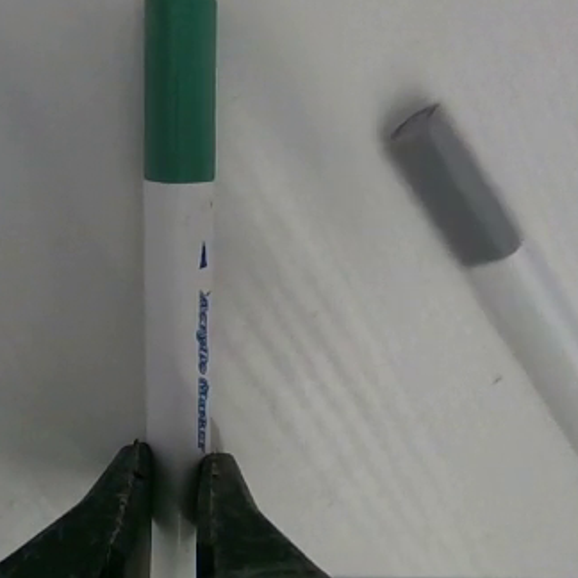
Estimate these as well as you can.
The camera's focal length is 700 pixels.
Figure out the length of the grey cap at column 430, row 157. Use a full sentence. Answer: At full length, the grey cap at column 430, row 157 measures close to 3.2cm.
Estimate the grey cap at column 430, row 157's real width, not how big it looks in the image. Use a full sentence. Answer: The grey cap at column 430, row 157 is approximately 1.3cm in width.
Camera-to-grey cap at column 430, row 157 range? Use a full sentence. Answer: Along the camera's viewing axis, the grey cap at column 430, row 157 is 12.6cm out.
Roughly how far is the grey cap at column 430, row 157 from the white pen at column 523, row 300 in the actual scene? Use a full sentence. Answer: The distance separating the grey cap at column 430, row 157 and the white pen at column 523, row 300 is roughly 3.8cm.
Estimate how far from the lens the white pen at column 523, row 300 is. Use a full sentence. Answer: The estimated depth of the white pen at column 523, row 300 from the camera is 14.4cm.
